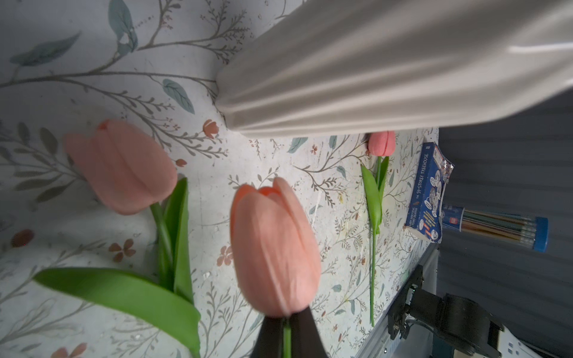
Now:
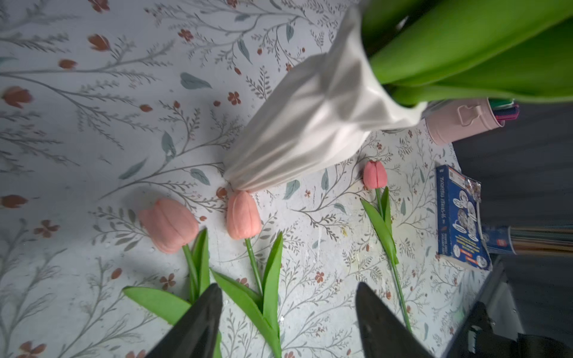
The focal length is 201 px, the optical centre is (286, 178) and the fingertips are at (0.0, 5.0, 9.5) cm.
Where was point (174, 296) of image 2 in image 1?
[134, 278]
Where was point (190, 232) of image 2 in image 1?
[164, 184]
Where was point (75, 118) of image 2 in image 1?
out of view
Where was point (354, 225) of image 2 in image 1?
[350, 193]
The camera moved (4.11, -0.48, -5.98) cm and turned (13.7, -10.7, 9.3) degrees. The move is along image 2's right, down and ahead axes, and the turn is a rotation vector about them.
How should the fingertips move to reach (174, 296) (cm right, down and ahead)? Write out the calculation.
In image 1: (134, 278)
Lens distortion: small
With the camera's turn undone = (134, 278) rotated by (-13.7, 10.7, -9.3) degrees = (189, 354)
Shift in y = 354 - 296 = 58 px
Pixels from centre = 354 - 178 = 176 px
Depth = (focal length * move down - pixels from centre * move ahead) / shift = (201 * (-0.48) - 176 * (-5.98)) / 58 = (-96.48 - (-1052.48)) / 58 = 956 / 58 = 16.5 cm
Right of the camera ~ -9.3 cm
Down from the camera ~ 9.2 cm
From the fingertips = (right, down, depth) - fingertips = (-9.3, 9.2, 16.5) - (0.0, 5.0, 9.5) = (-9.3, 4.2, 7.0) cm
Would closing now pinch that exact spot? no
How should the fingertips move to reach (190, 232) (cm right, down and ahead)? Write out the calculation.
In image 1: (164, 184)
Lens distortion: small
With the camera's turn undone = (164, 184) rotated by (-13.7, 10.7, -9.3) degrees = (213, 247)
Shift in x = 213 - 190 = 23 px
Pixels from centre = 213 - 286 = -73 px
Depth = (focal length * move right - pixels from centre * move ahead) / shift = (201 * 4.11 - (-73) * (-5.98)) / 23 = (826.11 - 436.54) / 23 = 389.57 / 23 = 16.9 cm
Right of the camera ~ -8.1 cm
Down from the camera ~ 4.2 cm
From the fingertips = (right, down, depth) - fingertips = (-8.1, 4.2, 16.9) - (0.0, 5.0, 9.5) = (-8.1, -0.8, 7.4) cm
Would closing now pinch that exact spot? no
